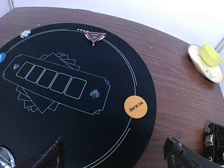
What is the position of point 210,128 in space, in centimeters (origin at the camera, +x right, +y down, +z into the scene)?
(23.3, 10.9, 20.6)

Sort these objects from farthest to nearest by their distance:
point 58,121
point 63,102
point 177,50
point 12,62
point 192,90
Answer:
point 177,50 → point 192,90 → point 12,62 → point 63,102 → point 58,121

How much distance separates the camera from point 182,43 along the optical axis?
1.452 feet

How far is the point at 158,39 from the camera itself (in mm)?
413

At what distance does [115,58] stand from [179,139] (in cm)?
24.5

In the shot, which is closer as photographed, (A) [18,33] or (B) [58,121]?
(B) [58,121]

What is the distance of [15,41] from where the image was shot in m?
0.28

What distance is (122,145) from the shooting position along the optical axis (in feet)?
0.61

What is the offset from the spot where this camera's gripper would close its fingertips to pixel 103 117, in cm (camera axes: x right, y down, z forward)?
(-2.0, 0.7, 11.7)

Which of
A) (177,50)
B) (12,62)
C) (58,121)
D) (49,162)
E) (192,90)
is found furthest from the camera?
(177,50)

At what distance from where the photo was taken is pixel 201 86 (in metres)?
0.31

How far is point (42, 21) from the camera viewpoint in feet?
1.19

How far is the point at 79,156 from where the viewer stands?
0.534ft

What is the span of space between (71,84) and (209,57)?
47.2 centimetres

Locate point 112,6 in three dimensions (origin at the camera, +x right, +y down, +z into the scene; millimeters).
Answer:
(-5, -320, 426)

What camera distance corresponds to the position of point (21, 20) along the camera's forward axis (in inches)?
14.07

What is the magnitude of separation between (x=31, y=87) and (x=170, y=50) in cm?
43.1

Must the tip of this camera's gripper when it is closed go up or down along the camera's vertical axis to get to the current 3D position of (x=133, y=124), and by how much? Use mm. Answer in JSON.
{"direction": "down", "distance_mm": 23}

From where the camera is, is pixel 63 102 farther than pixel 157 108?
No

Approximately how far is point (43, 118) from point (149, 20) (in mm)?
502

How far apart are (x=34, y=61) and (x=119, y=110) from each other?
0.776ft

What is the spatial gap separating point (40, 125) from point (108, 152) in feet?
0.42

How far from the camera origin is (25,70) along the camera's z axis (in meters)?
0.23

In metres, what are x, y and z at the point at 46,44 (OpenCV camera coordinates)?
(-0.191, -0.110, 0.289)

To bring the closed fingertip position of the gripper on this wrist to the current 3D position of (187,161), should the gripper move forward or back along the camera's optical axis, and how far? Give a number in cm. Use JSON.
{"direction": "back", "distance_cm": 3.6}

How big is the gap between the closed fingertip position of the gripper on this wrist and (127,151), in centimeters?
11.1
